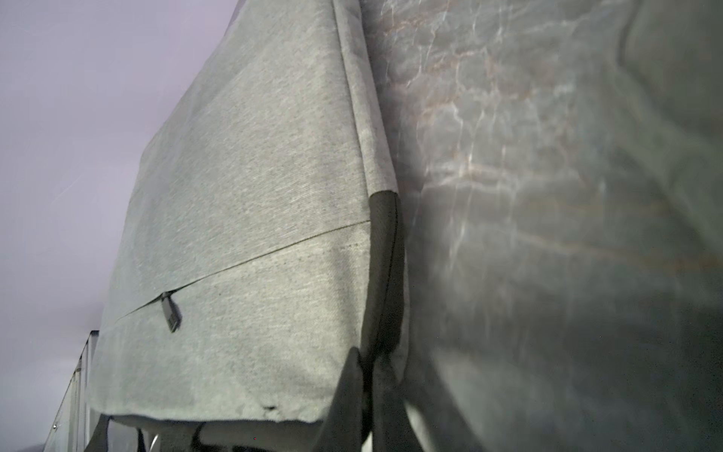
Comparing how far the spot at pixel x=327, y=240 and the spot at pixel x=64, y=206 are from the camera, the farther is the spot at pixel x=64, y=206.
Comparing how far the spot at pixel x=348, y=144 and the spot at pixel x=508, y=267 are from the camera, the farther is the spot at pixel x=348, y=144.
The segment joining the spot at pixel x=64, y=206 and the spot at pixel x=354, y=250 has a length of 51.3 centimetres.
